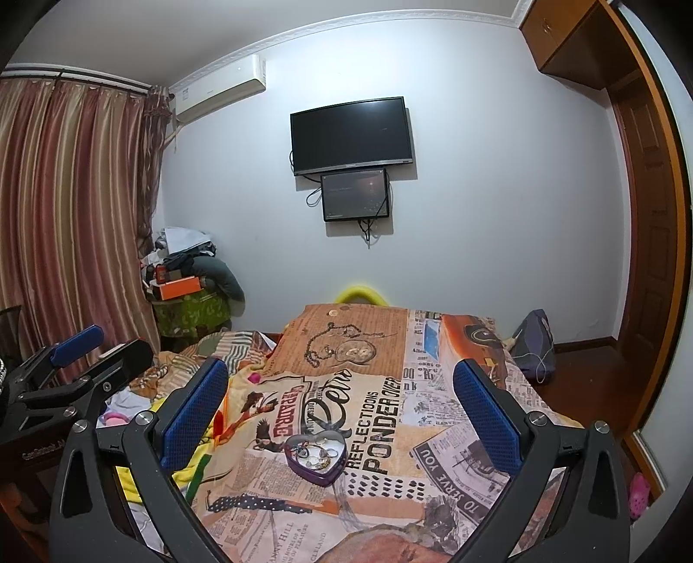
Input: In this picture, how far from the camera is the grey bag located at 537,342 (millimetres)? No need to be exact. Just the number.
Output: 1236
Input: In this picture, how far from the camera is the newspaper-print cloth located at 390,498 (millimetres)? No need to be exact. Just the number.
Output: 299
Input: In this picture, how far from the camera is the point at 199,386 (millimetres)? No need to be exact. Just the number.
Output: 91
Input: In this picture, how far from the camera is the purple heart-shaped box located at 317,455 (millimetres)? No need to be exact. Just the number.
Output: 370
